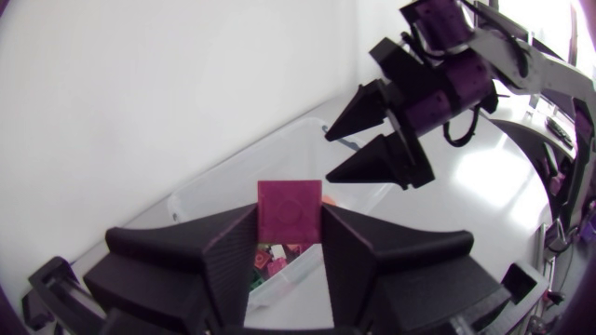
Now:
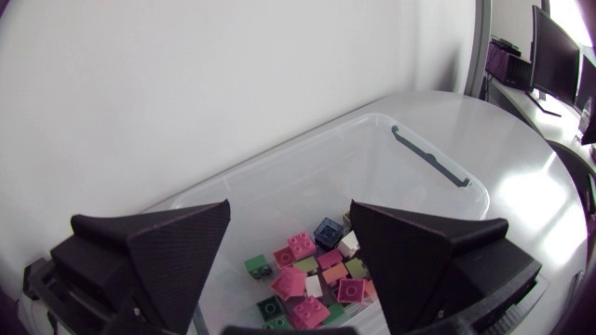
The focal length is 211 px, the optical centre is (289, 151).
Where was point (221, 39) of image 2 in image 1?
[185, 66]
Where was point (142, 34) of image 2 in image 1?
[120, 67]
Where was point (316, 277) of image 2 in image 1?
[280, 245]
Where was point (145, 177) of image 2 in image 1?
[130, 190]
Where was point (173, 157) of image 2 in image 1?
[152, 170]
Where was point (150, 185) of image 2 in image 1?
[134, 198]
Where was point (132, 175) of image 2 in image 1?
[118, 190]
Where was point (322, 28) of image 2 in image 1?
[267, 47]
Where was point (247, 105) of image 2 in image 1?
[209, 120]
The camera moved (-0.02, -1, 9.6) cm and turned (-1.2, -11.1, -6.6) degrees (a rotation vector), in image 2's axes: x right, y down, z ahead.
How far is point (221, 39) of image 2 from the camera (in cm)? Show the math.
Match in image 1: (185, 66)
Lens distortion: too large to triangulate
Estimated depth ≈ 34.5 cm
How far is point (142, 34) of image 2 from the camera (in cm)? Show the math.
Match in image 1: (120, 67)
Lens distortion: too large to triangulate
Estimated depth ≈ 26.1 cm
